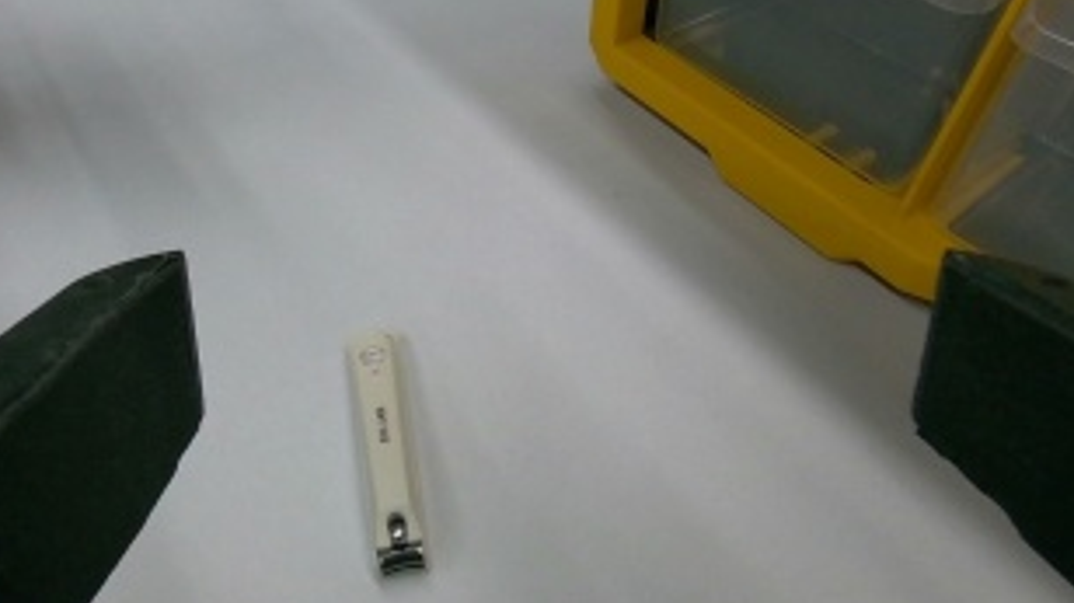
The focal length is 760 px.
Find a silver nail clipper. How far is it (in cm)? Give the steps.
Position in the image: (374, 357)
Edges: (372, 331), (402, 570)
Apparent span = sqrt((402 - 372)**2 + (570 - 331)**2) = 241 px
Real span ~ 6.6 cm
Depth = focal length * real span / apparent span = 760 * 6.6 / 241 = 20.8 cm
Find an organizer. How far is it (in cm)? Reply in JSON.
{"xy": [915, 22], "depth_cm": 20.2}
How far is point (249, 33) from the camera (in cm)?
34.8
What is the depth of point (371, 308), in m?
0.237
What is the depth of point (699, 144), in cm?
28.7
